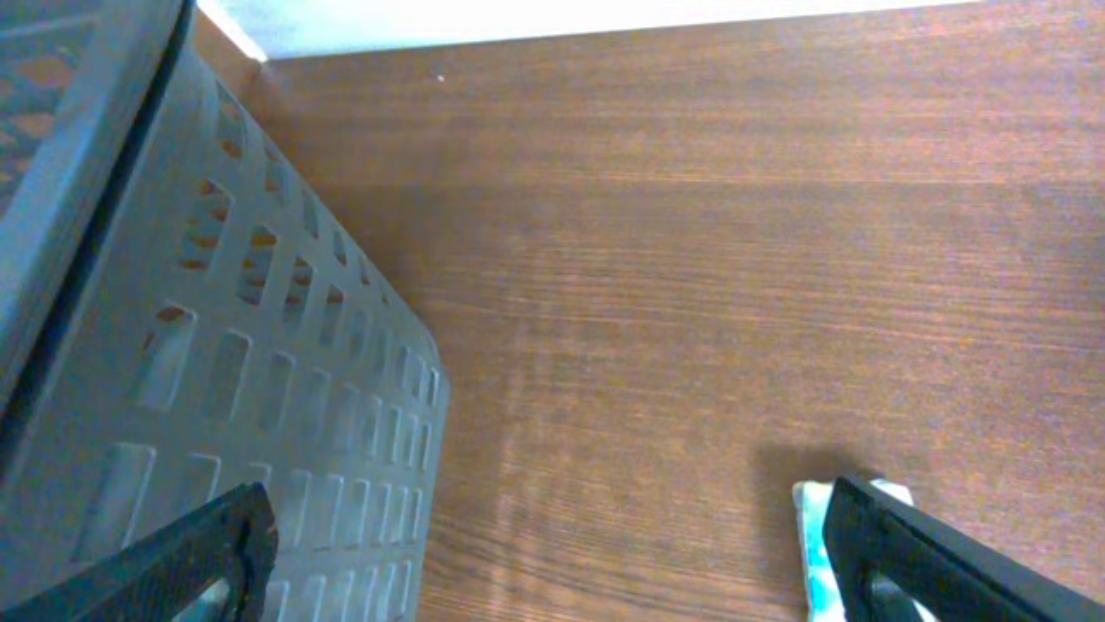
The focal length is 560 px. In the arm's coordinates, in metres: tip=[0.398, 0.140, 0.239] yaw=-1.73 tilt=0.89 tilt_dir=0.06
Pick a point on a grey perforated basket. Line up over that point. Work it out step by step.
Grey perforated basket: at (244, 370)
Spot straight below the gripper: (665, 540)
Error right in the image ≈ -0.104 m
Error up in the image ≈ 0.043 m
Image right, in the arm's axes = (cos(yaw), sin(yaw)) = (cos(-1.73), sin(-1.73)) = (-0.159, -0.987)
Image up, in the arm's axes = (-sin(yaw), cos(yaw)) = (0.987, -0.159)
Move = error right × image right + error up × image up = -0.104 × (-0.159, -0.987) + 0.043 × (0.987, -0.159) = (0.059, 0.096) m
Target = tip + move = (0.398, 0.140) + (0.059, 0.096) = (0.457, 0.236) m
Distance to move = √(0.059² + 0.096²) = 0.113 m
Lined up before the move (within 0.02 m)? 0.113 ≥ 0.02, so no
